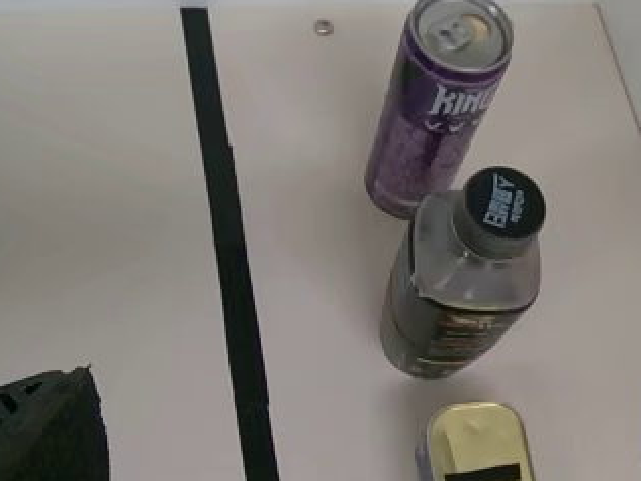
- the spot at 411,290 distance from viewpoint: 15.5 inches
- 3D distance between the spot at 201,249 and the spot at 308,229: 2.7 inches
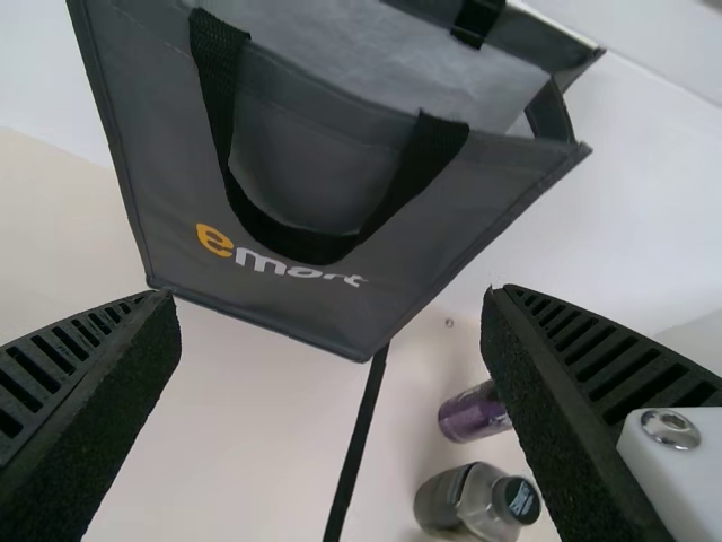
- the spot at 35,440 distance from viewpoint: 2.5 inches
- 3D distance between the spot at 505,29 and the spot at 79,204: 21.0 inches
